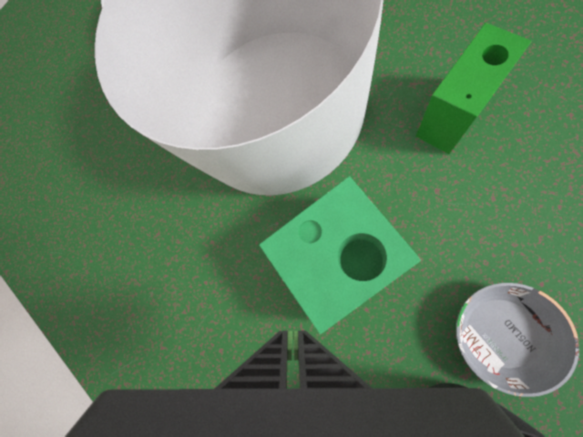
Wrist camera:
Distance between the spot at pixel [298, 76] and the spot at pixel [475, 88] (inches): 7.5
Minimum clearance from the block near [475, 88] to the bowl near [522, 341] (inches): 5.1
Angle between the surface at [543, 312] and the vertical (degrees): 37
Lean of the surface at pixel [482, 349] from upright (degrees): 89
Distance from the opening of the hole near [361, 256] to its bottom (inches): 1.5
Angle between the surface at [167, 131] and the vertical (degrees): 3
